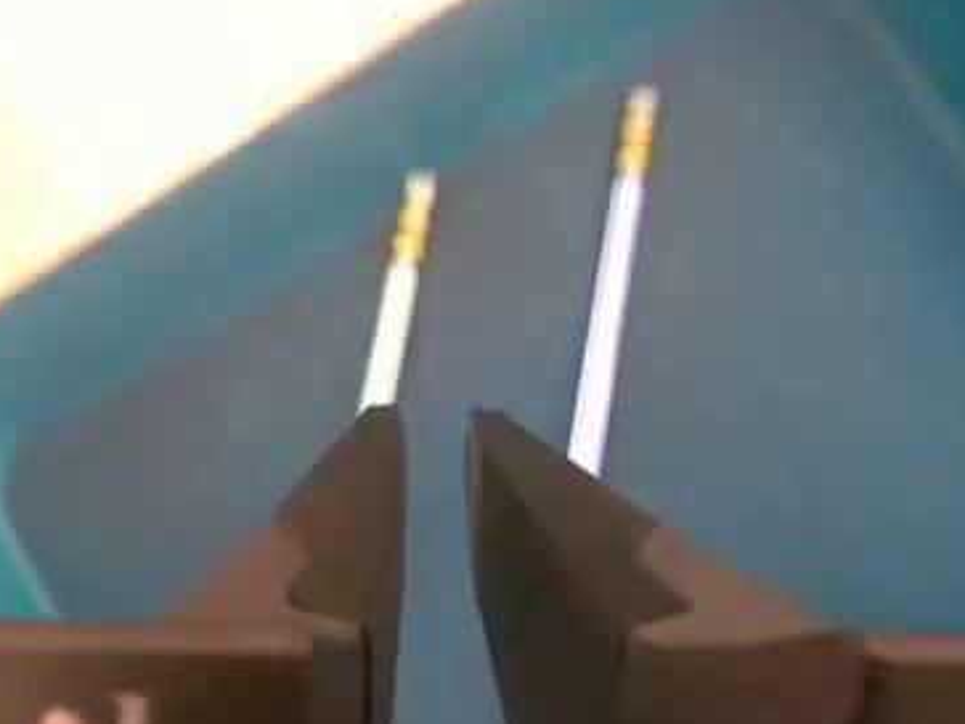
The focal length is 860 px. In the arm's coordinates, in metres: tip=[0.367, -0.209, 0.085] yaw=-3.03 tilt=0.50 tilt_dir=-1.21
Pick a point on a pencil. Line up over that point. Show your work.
Pencil: at (388, 354)
Spot straight below the gripper: (455, 450)
Error right in the picture: about -0.016 m
Error up in the picture: about 0.023 m
Picture right, in the arm's axes = (cos(yaw), sin(yaw)) = (cos(-3.03), sin(-3.03)) = (-0.994, -0.111)
Picture up, in the arm's axes = (-sin(yaw), cos(yaw)) = (0.111, -0.994)
Move = error right * picture right + error up * picture up = -0.016 * (-0.994, -0.111) + 0.023 * (0.111, -0.994) = (0.018, -0.021) m
Target = tip + move = (0.367, -0.209) + (0.018, -0.021) = (0.385, -0.230) m
Distance to move = sqrt(0.018^2 + (-0.021)^2) = 0.028 m
Lined up already (within 0.02 m)? 0.028 >= 0.02, so no
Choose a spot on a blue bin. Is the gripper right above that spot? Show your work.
Blue bin: at (905, 430)
Spot straight below the gripper: (455, 450)
Error right in the picture: about 0.098 m
Error up in the picture: about 0.005 m
Picture right, in the arm's axes = (cos(yaw), sin(yaw)) = (cos(-3.03), sin(-3.03)) = (-0.994, -0.111)
Picture up, in the arm's axes = (-sin(yaw), cos(yaw)) = (0.111, -0.994)
Move = error right * picture right + error up * picture up = 0.098 * (-0.994, -0.111) + 0.005 * (0.111, -0.994) = (-0.097, -0.016) m
Target = tip + move = (0.367, -0.209) + (-0.097, -0.016) = (0.270, -0.225) m
Distance to move = sqrt((-0.097)^2 + (-0.016)^2) = 0.098 m
Lined up (within 0.02 m)? 0.098 >= 0.02, so no
